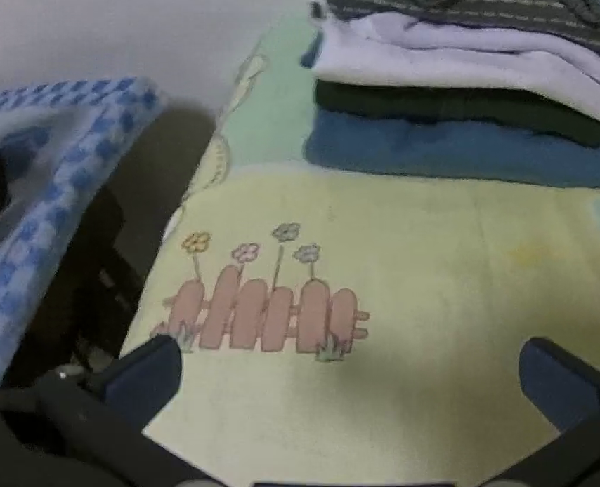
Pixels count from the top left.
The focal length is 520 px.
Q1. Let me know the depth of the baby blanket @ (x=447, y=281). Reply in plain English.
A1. Looking through the camera, the baby blanket @ (x=447, y=281) is about 0.308 m away.

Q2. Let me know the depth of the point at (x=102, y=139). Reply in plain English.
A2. Looking through the camera, the point at (x=102, y=139) is about 0.472 m away.

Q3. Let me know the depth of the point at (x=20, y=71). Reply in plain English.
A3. Looking through the camera, the point at (x=20, y=71) is about 0.632 m away.

